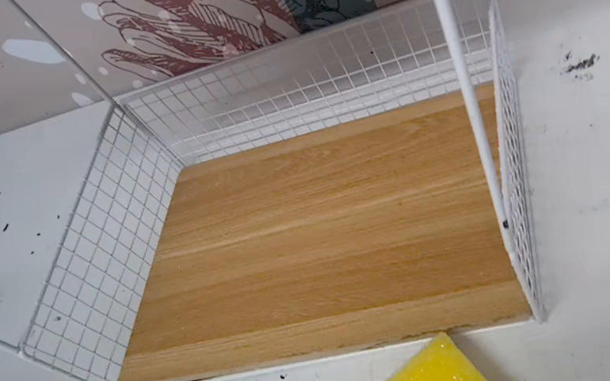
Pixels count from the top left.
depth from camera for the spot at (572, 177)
It's roughly 330mm from the lens.
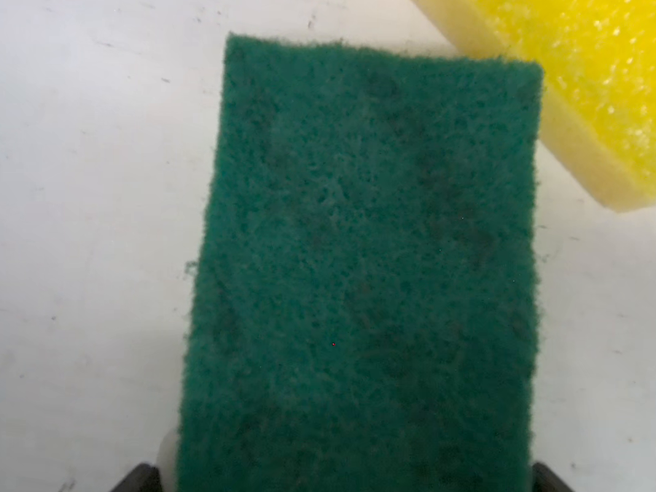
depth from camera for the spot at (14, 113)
It's roughly 108mm from the lens.
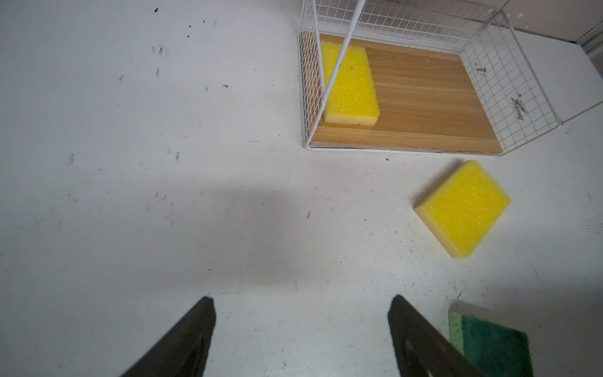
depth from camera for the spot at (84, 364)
It's roughly 165mm from the lens.
